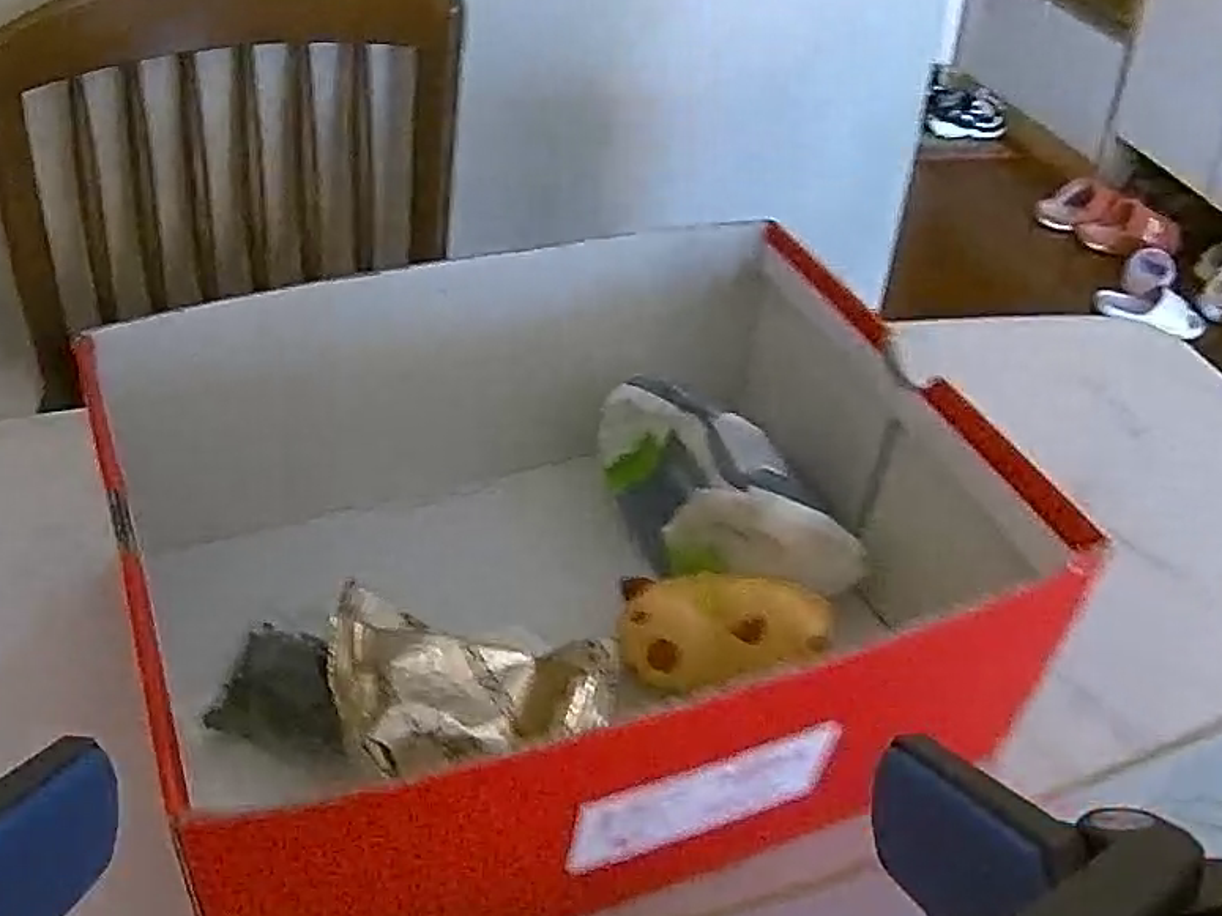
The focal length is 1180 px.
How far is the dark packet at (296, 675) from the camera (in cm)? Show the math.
Real size ≈ 4.3 cm
Opposite edges: (267, 750), (313, 634)
Size in the image = sqrt((313 - 267)^2 + (750 - 634)^2) = 125 px
Depth = focal length * real size / size in the image = 1180 * 4.3 / 125 = 40.6 cm
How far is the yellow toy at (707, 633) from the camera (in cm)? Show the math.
Real size ≈ 7.5 cm
Opposite edges: (615, 643), (834, 620)
Size in the image = sqrt((834 - 615)^2 + (643 - 620)^2) = 220 px
Depth = focal length * real size / size in the image = 1180 * 7.5 / 220 = 40.2 cm
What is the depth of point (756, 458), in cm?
41.2
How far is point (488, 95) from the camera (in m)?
1.156
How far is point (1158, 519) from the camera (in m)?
0.501
